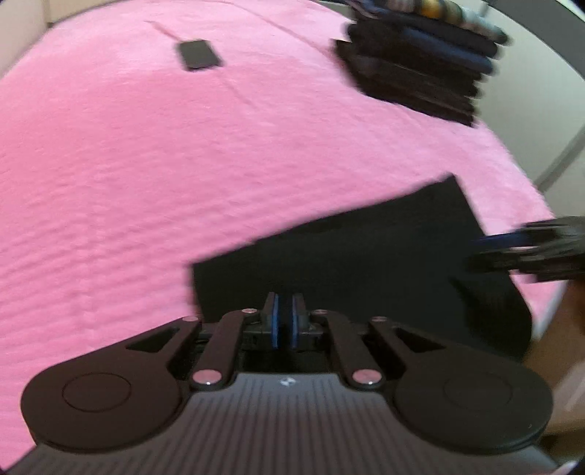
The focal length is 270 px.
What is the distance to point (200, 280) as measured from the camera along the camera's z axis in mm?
229

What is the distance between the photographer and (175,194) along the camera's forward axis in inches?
10.68

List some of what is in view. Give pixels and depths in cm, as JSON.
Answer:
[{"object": "pink bed", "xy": [146, 164], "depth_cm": 28.3}, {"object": "black garment", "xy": [366, 263], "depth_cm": 26.3}]

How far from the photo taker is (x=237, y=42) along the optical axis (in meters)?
0.503

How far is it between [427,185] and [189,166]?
32.7 cm

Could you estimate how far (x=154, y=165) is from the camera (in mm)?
284

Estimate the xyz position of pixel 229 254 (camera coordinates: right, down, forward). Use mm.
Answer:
(-59, 10, 247)

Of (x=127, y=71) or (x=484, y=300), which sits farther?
(x=127, y=71)

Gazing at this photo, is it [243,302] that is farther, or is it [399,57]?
[399,57]

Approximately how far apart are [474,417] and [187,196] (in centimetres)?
29.2

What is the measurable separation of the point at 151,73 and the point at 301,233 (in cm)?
42.9

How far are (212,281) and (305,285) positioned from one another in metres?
0.082

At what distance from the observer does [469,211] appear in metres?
0.355

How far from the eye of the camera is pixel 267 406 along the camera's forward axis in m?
0.054

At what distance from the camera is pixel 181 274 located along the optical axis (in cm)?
23.2

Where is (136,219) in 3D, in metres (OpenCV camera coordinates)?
(-0.162, -0.025, 0.247)

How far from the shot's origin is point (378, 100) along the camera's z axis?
47.0cm

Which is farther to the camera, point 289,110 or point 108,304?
point 289,110
